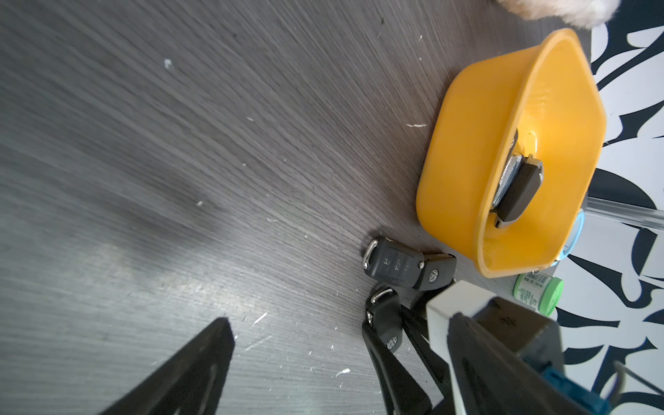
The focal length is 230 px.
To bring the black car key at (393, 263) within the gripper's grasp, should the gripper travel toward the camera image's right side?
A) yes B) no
A
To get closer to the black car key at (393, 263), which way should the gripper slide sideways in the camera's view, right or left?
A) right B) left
A
